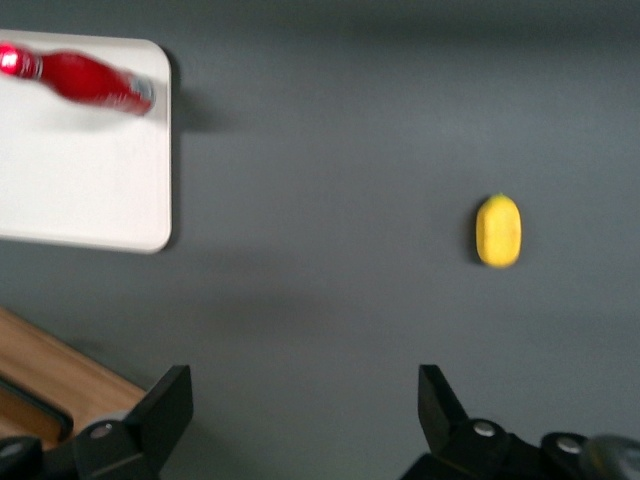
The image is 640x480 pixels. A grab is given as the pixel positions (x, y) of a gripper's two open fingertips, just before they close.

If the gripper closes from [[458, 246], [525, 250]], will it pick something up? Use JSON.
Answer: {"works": true}

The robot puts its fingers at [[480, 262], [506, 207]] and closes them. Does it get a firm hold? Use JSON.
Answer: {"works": false, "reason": "finger_hits_object"}

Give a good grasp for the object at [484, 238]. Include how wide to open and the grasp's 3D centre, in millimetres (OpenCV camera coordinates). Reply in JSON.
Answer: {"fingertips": [[463, 231], [523, 239]], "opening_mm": 75, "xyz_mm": [210, -6, 478]}

